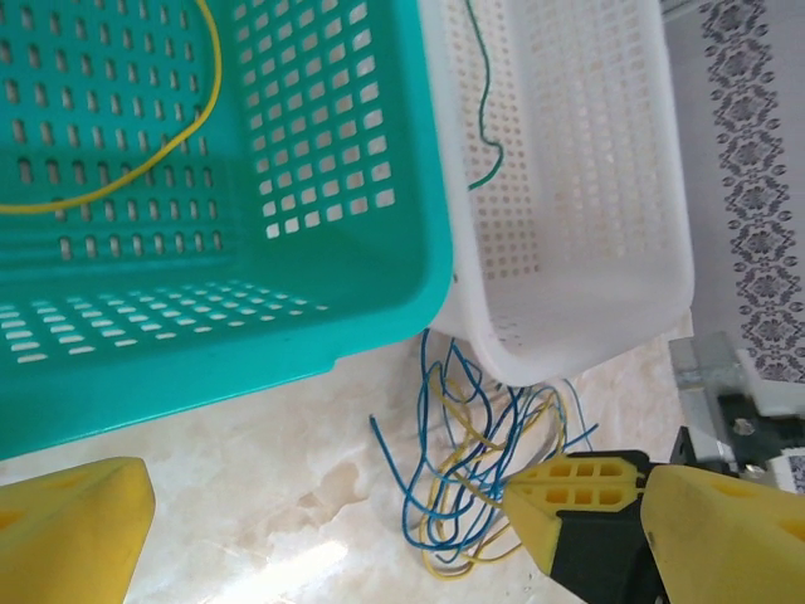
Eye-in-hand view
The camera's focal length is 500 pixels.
### After a horizontal flip (left swapped with right), which half of the image would the part of the white basket near [574, 258] be in, right or left?
Left

### In standard image coordinates, is the x value of the white basket near [574, 258] less than half the image width?
No

